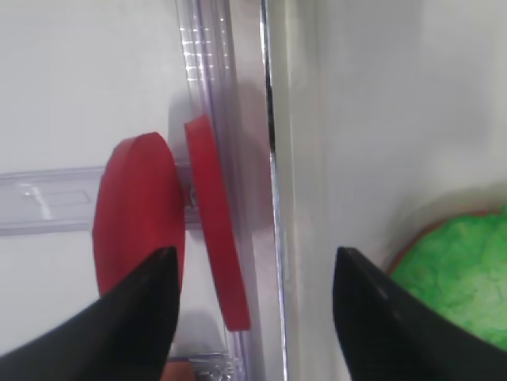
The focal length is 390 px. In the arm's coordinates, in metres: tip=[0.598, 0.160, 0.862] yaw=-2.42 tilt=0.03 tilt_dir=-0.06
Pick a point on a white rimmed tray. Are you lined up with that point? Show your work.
White rimmed tray: pixel (333, 119)
Going straight down, the gripper lands at: (258, 175)
Gap right in the image ≈ 0.035 m
Gap up in the image ≈ 0.029 m
Image right, in the arm's axes = (cos(yaw), sin(yaw)) = (cos(-2.42), sin(-2.42)) = (-0.751, -0.661)
Image up, in the arm's axes = (-sin(yaw), cos(yaw)) = (0.661, -0.751)
Move = gap right × image right + gap up × image up = 0.035 × (-0.751, -0.661) + 0.029 × (0.661, -0.751) = (-0.007, -0.045) m
Goal = tip + move = (0.598, 0.160) + (-0.007, -0.045) = (0.591, 0.115) m
Length of the move = √((-0.007)² + (-0.045)²) = 0.046 m
Lined up (within 0.02 m)? 0.046 ≥ 0.02, so no
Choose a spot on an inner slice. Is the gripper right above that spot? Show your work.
Inner slice: pixel (218, 230)
Going straight down, the gripper lands at: (258, 175)
Gap right in the image ≈ -0.011 m
Gap up in the image ≈ 0.013 m, after correcting for the viewing angle (in raw pixels, the point is below the landing spot)
Image right, in the arm's axes = (cos(yaw), sin(yaw)) = (cos(-2.42), sin(-2.42)) = (-0.751, -0.661)
Image up, in the arm's axes = (-sin(yaw), cos(yaw)) = (0.661, -0.751)
Move = gap right × image right + gap up × image up = -0.011 × (-0.751, -0.661) + 0.013 × (0.661, -0.751) = (0.017, -0.002) m
Goal = tip + move = (0.598, 0.160) + (0.017, -0.002) = (0.615, 0.158) m
Length of the move = √(0.017² + (-0.002)²) = 0.017 m
Lined up (within 0.02 m)? 0.017 < 0.02, so yes
